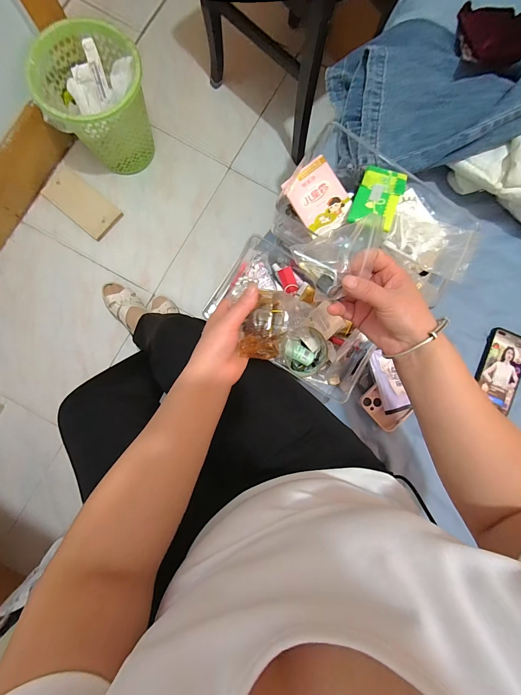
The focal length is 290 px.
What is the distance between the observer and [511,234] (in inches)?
21.13

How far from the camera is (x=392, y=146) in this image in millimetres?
518

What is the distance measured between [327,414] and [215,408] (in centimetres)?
21.7

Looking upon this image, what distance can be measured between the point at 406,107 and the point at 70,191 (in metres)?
1.01

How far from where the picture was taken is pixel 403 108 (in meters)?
0.52

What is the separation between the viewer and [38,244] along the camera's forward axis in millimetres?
952

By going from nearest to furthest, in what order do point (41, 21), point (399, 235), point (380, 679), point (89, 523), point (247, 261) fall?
point (380, 679) → point (89, 523) → point (399, 235) → point (247, 261) → point (41, 21)

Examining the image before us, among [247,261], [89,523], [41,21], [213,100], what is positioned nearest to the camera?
[89,523]

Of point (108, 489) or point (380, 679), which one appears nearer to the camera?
point (380, 679)

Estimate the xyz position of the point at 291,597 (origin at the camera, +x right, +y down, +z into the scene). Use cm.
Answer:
(1.6, 13.4, 15.7)

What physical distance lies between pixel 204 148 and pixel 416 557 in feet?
3.94

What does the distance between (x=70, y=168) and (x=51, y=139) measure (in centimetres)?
8.7

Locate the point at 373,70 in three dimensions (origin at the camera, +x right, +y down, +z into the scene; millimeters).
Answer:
(202, -496, 526)

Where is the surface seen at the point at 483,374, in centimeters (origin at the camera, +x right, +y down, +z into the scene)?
(39.8, 4.9, 52.5)

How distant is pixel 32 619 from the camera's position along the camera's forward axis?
200 millimetres

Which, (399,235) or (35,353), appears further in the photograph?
(35,353)

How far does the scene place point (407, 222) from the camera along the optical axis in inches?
15.00

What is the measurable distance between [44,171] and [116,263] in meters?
0.38

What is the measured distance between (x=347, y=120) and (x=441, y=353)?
1.558 feet

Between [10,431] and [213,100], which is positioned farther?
[213,100]

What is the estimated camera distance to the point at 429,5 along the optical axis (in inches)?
22.86

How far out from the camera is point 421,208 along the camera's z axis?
392 millimetres

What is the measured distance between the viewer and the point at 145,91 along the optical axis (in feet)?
3.33
